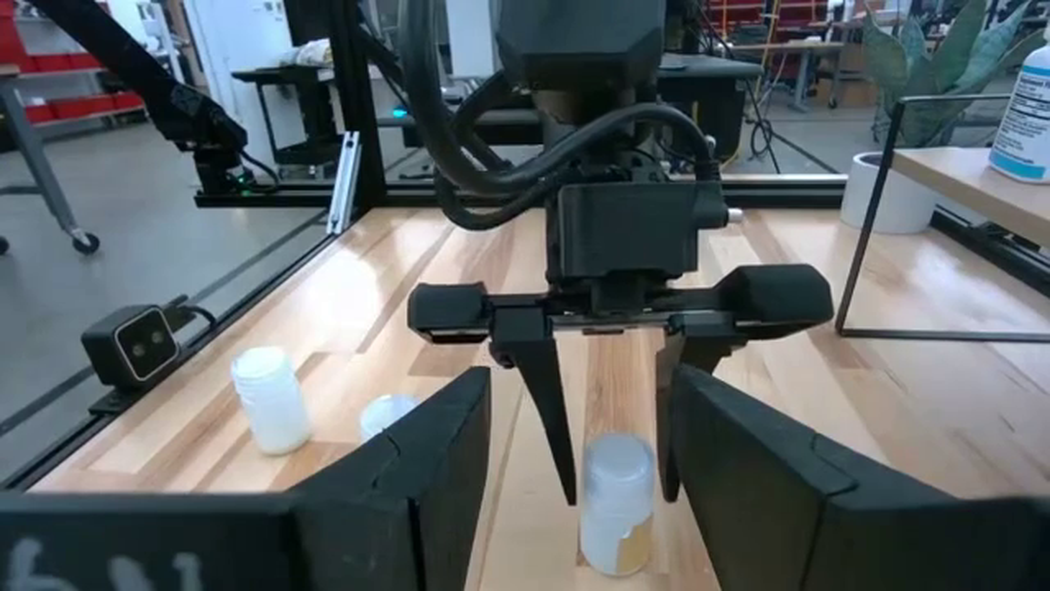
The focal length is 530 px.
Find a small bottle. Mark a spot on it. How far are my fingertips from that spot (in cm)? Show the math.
Where the fingertips would meet: at (581, 394), depth ~ 10.9 cm
Small bottle: at (617, 457), depth ~ 23.2 cm
Forward = object depth - fingertip depth = 23.2 - 10.9 = 12.3 cm
Right of the fingertips ~ 2.8 cm
Down from the fingertips ~ 4.8 cm
Distance = sqrt(forward**2 + right**2 + down**2) = sqrt(12.3**2 + 2.8**2 + 4.8**2) = 13.5 cm
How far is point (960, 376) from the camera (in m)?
0.374
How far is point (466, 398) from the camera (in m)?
0.088
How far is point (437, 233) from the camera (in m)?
0.677
